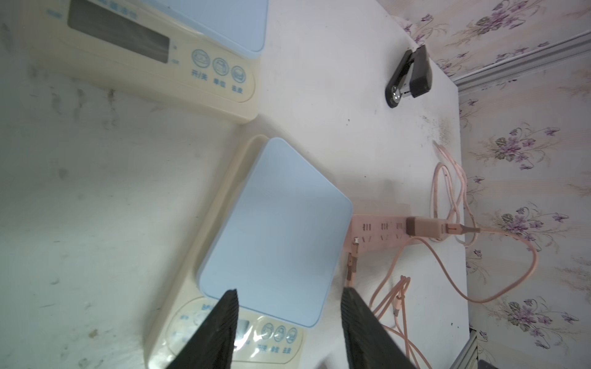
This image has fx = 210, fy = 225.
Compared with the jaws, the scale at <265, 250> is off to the left.
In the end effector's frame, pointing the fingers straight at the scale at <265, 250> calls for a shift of 2.1 cm to the left and 3.1 cm down.
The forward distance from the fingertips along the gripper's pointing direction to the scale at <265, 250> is 6.1 cm.
